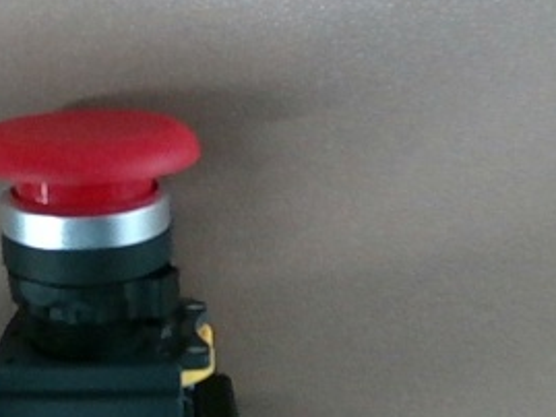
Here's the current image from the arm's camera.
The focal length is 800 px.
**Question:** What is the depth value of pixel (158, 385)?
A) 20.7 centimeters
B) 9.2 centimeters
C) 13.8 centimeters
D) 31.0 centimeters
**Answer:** C

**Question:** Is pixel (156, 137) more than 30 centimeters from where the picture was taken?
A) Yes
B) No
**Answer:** B

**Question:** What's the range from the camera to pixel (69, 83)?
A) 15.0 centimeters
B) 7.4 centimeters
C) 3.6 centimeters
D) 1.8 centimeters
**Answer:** A

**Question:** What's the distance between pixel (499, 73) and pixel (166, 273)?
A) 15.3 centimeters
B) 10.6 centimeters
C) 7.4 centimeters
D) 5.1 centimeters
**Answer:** C

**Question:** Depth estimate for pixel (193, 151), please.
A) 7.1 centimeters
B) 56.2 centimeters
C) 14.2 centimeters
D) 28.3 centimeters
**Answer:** C

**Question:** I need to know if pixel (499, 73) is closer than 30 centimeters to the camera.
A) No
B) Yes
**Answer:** B

